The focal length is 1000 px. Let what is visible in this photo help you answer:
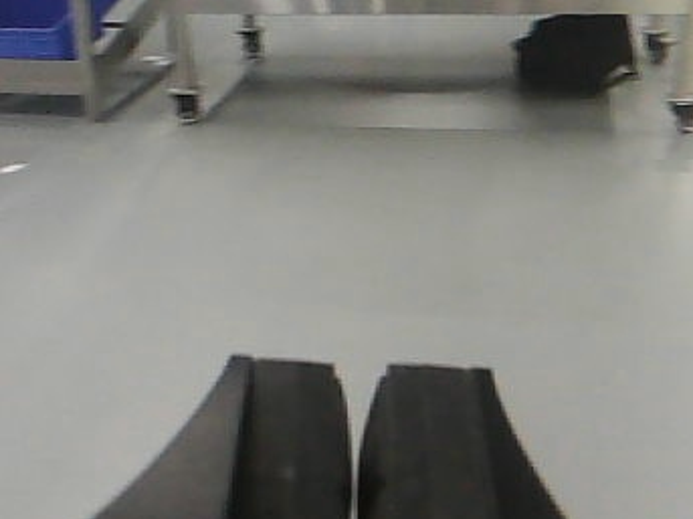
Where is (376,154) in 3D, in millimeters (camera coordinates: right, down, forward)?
(81, -278, 2633)

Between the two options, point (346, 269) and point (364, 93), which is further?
point (364, 93)

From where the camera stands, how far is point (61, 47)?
9.694 feet

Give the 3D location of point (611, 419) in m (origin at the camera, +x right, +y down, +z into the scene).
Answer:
(0.420, 0.253, 1.611)

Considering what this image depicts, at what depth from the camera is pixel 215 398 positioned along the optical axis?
0.106 metres

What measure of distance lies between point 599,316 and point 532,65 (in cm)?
141.7

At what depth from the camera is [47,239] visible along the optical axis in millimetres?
2281

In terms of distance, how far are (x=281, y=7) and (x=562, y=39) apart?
875 mm

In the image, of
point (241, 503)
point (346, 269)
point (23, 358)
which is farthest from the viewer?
point (346, 269)

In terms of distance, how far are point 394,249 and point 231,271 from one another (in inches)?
13.95

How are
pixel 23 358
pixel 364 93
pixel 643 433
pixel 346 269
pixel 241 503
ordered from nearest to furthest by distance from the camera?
pixel 241 503, pixel 643 433, pixel 23 358, pixel 346 269, pixel 364 93

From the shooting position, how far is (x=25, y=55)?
298.0 centimetres

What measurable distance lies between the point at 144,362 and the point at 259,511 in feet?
5.801

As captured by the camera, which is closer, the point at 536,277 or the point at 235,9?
the point at 536,277

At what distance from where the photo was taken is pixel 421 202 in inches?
93.12

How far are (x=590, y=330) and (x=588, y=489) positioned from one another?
43.5 cm

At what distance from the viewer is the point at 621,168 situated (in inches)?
98.74

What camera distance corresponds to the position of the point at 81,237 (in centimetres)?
228.2

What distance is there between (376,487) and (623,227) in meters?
2.213

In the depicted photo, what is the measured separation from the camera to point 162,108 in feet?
9.932

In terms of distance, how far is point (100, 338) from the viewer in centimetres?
189.6

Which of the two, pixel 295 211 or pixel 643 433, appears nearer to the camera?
pixel 643 433

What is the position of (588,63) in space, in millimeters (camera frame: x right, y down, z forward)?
(734, -594, 3017)
